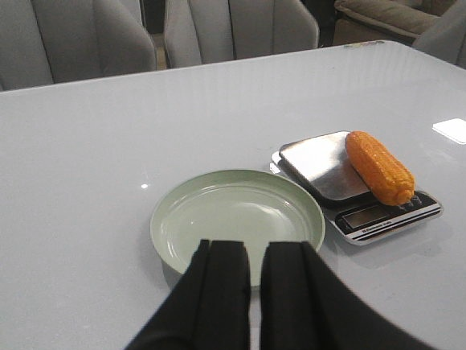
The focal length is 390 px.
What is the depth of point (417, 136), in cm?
68.5
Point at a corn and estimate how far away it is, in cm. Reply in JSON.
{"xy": [388, 179], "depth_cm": 45.2}
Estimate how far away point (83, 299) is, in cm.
39.1
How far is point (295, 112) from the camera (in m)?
0.745
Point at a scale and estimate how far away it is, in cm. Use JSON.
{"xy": [316, 162], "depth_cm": 53.5}
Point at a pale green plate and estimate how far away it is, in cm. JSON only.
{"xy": [255, 208], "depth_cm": 50.0}
